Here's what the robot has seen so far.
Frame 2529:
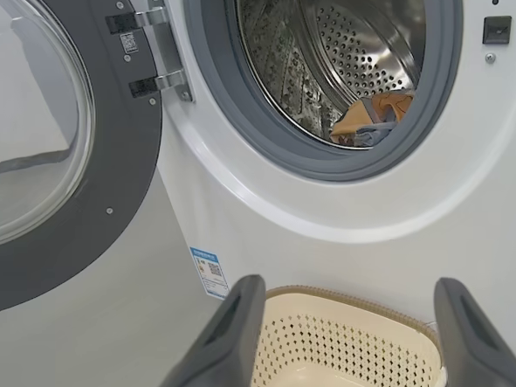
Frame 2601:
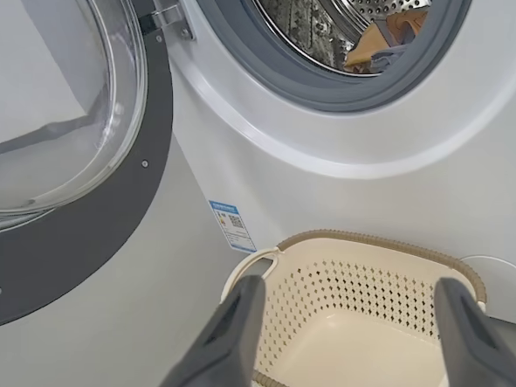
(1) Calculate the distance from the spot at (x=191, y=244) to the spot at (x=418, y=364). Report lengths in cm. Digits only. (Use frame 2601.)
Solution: 51.0
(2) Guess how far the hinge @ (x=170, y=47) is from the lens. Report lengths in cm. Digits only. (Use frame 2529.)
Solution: 55.4
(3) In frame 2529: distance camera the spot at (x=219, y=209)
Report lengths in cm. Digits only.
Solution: 64.3
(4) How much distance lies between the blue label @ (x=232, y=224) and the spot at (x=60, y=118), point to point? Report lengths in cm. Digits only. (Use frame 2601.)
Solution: 32.5
